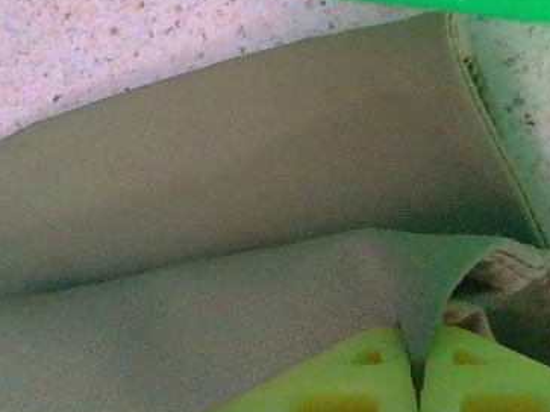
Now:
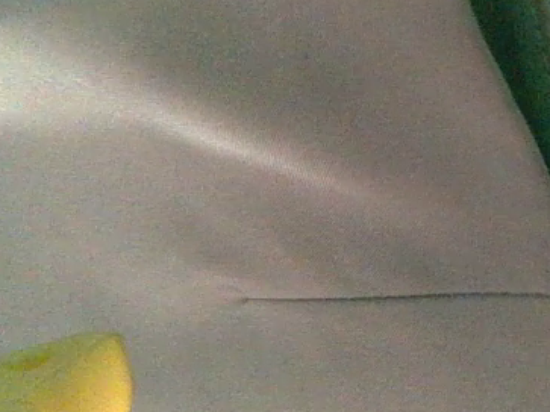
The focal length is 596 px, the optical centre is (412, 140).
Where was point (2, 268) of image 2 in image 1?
out of view
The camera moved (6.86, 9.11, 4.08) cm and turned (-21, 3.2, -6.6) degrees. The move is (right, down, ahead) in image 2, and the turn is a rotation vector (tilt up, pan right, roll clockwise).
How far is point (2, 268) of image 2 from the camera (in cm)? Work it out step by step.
Match in image 1: out of view, so can't triangulate
Depth ~ 20.2 cm
